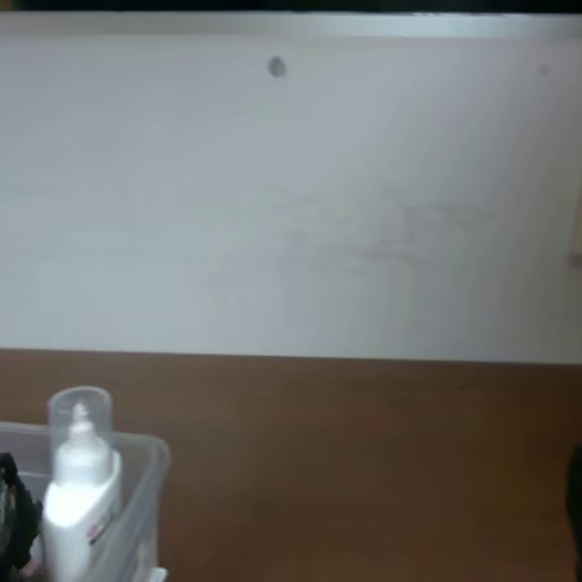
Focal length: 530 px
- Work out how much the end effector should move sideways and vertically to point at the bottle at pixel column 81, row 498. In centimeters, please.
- left 9.6 cm, then down 13.2 cm
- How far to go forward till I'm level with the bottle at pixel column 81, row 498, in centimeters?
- about 12.1 cm
